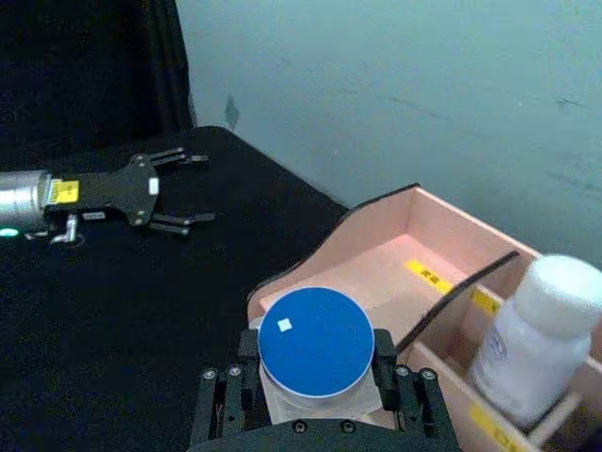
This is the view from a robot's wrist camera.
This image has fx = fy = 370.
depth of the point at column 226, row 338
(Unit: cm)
It's roughly 38 cm from the lens.

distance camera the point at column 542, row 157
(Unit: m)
Close to 0.33 m.

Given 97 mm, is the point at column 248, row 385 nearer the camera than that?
No

